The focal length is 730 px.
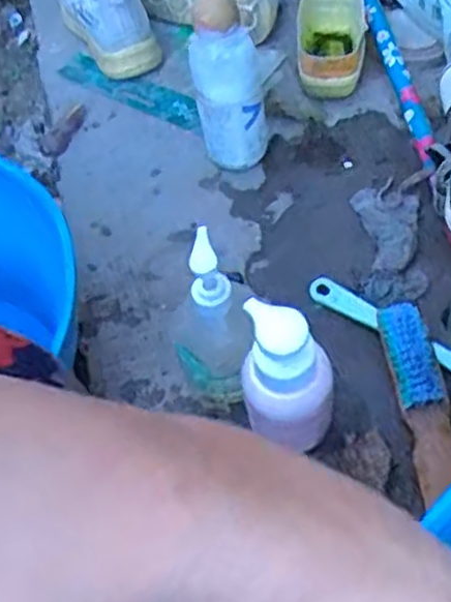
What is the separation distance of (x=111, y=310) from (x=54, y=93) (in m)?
0.362

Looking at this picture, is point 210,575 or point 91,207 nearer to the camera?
point 210,575

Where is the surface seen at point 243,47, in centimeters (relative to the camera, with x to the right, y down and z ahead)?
(1.7, -24.1, 67.9)

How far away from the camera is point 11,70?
1.005m

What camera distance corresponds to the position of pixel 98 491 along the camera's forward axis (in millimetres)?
199

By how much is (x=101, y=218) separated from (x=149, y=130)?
131 millimetres

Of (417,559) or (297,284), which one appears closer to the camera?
(417,559)

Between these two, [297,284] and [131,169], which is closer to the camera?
[297,284]

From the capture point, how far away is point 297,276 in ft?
2.282

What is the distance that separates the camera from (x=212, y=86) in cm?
70.9

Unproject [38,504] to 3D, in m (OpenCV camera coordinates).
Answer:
(-0.045, 0.049, 0.188)

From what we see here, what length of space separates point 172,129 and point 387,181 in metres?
0.252

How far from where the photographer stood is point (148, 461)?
8.33 inches

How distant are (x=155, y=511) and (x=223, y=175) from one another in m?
0.605

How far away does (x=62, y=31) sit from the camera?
921 mm

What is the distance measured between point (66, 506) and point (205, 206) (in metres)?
0.601

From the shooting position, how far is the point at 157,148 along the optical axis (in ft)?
2.707

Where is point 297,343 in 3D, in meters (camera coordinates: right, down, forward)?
(0.048, 0.028, 0.492)

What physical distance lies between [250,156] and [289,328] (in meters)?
0.316

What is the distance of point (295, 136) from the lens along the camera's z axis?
806mm

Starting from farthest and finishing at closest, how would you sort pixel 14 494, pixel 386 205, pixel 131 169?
pixel 131 169
pixel 386 205
pixel 14 494

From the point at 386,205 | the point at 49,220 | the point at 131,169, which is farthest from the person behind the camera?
the point at 131,169

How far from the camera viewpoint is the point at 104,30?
2.869 ft
